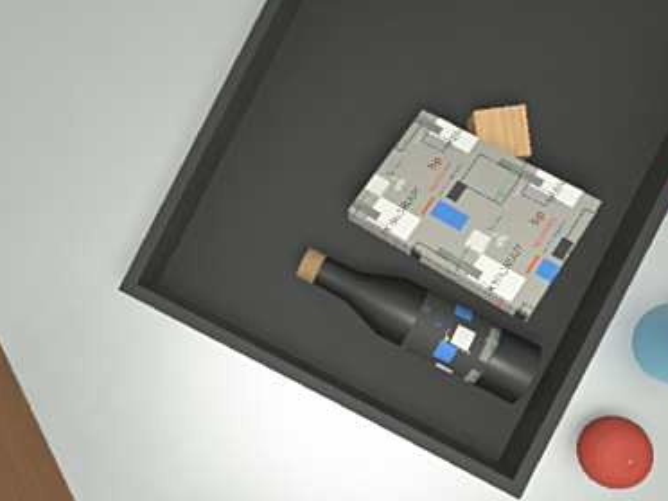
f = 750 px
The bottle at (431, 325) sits sixty-seven centimetres from the camera.
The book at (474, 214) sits sixty-five centimetres from the camera.
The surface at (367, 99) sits seventy-five centimetres from the camera.
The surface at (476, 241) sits sixty-four centimetres from the camera.
